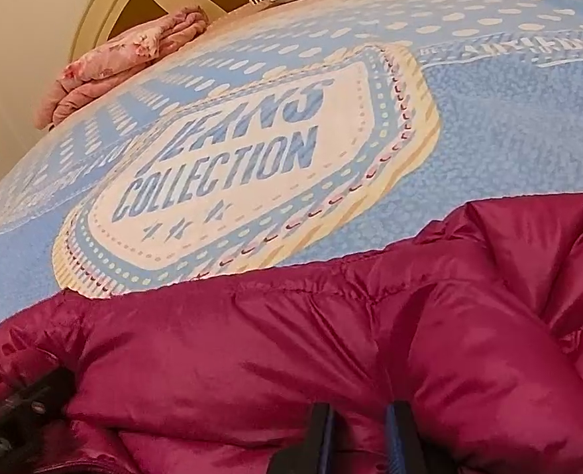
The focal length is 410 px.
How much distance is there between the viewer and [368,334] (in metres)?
0.110

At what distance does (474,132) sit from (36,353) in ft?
0.823

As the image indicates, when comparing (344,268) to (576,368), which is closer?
(576,368)

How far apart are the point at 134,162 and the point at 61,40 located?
1.551 m

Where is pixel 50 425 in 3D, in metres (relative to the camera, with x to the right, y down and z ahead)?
(-0.104, 0.071, 0.134)

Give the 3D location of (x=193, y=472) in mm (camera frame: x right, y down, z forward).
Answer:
(-33, 70, 108)

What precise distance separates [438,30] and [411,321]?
39.9 cm

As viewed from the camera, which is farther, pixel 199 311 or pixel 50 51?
pixel 50 51

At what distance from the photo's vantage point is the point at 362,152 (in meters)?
0.227

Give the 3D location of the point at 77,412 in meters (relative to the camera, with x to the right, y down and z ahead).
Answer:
(-0.090, 0.065, 0.137)

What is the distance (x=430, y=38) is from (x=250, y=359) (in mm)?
375

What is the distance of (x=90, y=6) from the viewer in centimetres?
131.3

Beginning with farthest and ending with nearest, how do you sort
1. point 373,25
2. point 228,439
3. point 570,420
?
point 373,25 → point 228,439 → point 570,420

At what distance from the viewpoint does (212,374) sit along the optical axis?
0.393ft

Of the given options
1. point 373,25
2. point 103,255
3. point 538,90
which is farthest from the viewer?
point 373,25

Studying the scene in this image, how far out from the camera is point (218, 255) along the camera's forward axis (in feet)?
0.668

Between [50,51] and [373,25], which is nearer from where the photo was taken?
[373,25]

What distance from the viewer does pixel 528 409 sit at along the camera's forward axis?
66mm

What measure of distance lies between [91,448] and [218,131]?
0.897 feet

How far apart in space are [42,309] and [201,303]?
0.111 metres

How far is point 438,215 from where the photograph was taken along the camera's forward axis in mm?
165

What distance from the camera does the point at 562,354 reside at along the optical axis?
7.6 cm

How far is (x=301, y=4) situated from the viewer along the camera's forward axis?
0.894 metres
